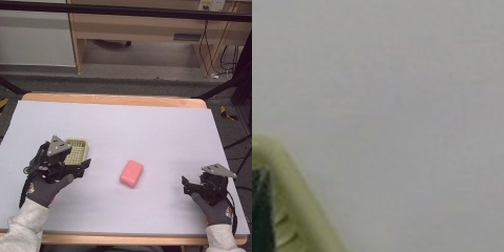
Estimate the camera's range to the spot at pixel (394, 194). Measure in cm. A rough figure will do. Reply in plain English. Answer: The spot at pixel (394, 194) lies at roughly 25 cm from the camera.
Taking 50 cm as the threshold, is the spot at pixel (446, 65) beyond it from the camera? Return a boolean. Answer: False
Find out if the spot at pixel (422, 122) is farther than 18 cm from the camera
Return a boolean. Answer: True
